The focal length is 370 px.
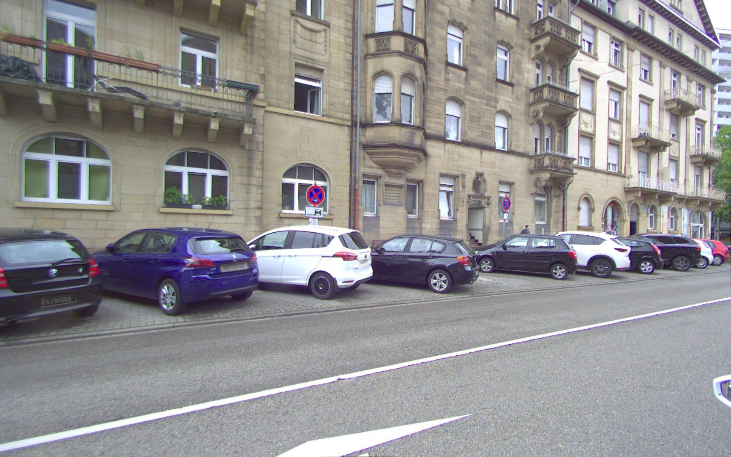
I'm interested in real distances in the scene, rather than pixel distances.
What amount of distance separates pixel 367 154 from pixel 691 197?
1251 inches

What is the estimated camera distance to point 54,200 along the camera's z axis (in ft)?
33.7

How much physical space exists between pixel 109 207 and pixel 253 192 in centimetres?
417

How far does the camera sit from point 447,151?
1819cm

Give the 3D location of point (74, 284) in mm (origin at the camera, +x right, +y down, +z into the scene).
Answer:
(-4463, 775, 5691)

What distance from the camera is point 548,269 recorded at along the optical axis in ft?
44.0

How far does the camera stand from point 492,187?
1999cm

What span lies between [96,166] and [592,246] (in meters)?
17.3

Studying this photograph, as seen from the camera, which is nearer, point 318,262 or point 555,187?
point 318,262

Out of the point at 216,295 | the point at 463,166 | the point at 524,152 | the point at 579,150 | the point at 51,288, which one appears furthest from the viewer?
the point at 579,150

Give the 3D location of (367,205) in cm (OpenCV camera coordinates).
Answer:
(-1, -109, 1637)

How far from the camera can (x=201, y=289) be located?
254 inches

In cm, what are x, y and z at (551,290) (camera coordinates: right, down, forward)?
(509, 157, 1044)

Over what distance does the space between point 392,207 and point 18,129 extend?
12409mm

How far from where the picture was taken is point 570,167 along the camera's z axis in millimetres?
23647

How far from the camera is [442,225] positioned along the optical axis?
18232 millimetres

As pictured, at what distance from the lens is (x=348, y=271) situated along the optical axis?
8.30 meters

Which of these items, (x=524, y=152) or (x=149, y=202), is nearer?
(x=149, y=202)

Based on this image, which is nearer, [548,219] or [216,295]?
[216,295]

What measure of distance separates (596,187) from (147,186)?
26.1 metres

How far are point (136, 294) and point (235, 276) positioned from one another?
8.13 ft

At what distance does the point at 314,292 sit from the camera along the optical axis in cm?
847

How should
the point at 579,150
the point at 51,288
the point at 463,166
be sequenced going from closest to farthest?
the point at 51,288
the point at 463,166
the point at 579,150
